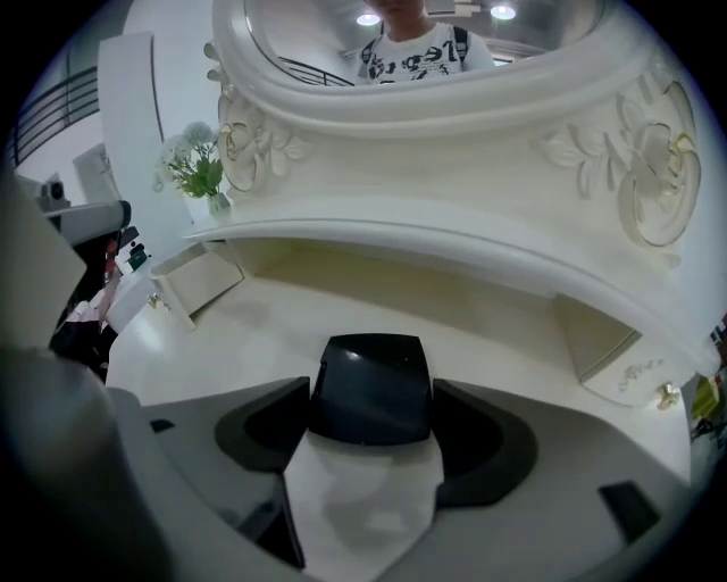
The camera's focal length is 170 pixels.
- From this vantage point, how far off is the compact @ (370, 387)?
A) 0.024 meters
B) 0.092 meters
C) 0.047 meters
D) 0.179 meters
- B) 0.092 meters
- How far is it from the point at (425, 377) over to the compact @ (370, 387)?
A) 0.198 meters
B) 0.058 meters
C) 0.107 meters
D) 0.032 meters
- D) 0.032 meters
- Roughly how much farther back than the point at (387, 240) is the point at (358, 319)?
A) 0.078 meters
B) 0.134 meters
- A) 0.078 meters
